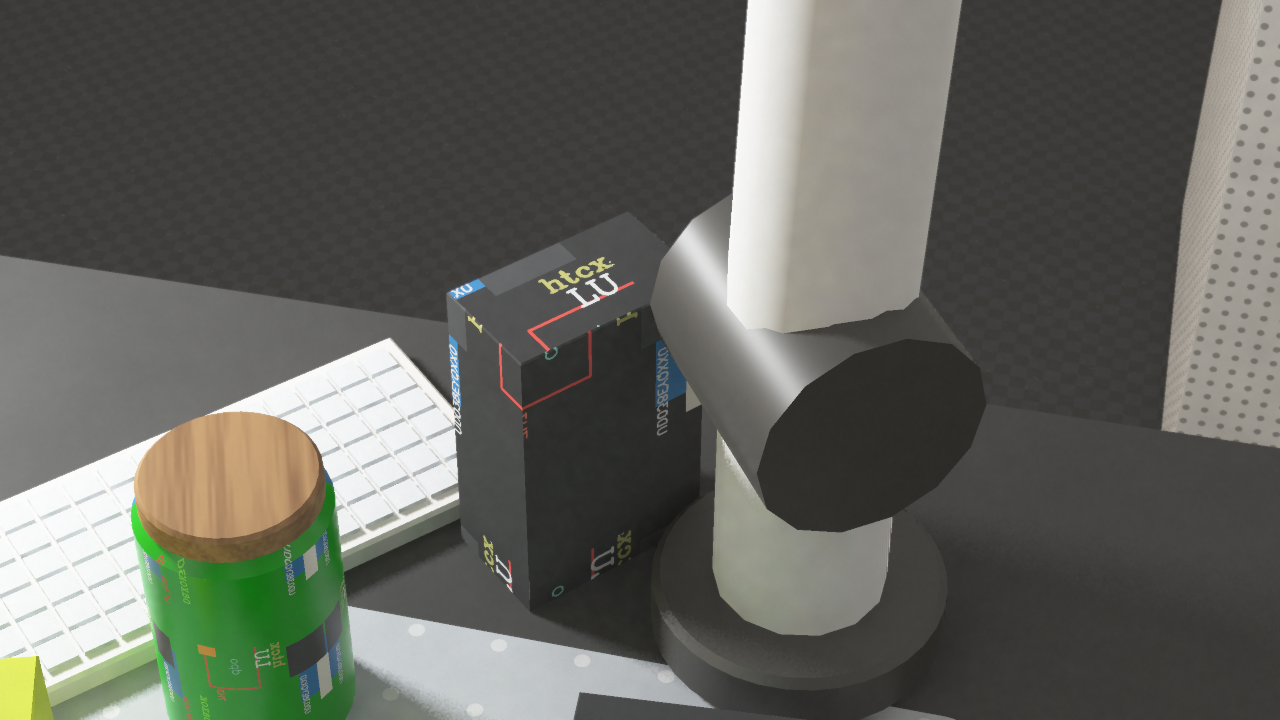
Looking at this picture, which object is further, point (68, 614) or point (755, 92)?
point (68, 614)

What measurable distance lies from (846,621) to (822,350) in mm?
188

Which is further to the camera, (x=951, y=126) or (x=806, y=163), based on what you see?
(x=951, y=126)

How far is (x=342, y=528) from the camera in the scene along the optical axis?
49.29 inches

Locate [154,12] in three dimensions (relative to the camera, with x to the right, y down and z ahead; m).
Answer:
(-0.622, -0.445, 3.215)

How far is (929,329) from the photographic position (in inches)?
41.51

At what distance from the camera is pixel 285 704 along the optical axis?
44.57 inches

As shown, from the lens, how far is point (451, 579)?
4.100 feet

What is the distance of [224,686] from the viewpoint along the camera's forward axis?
1118mm

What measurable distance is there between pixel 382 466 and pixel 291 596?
0.201m

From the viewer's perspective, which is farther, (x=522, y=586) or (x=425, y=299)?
(x=425, y=299)

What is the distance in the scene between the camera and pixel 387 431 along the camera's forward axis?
4.277 ft

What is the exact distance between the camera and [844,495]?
42.86 inches

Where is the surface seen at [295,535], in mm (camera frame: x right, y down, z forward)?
(-148, 75, 1077)

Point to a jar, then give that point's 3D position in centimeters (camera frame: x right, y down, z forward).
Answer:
(243, 572), at (-16.9, 9.1, 107.1)

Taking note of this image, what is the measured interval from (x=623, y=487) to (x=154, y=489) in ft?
0.804

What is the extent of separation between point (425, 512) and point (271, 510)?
19.8cm

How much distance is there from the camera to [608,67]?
313.0 centimetres
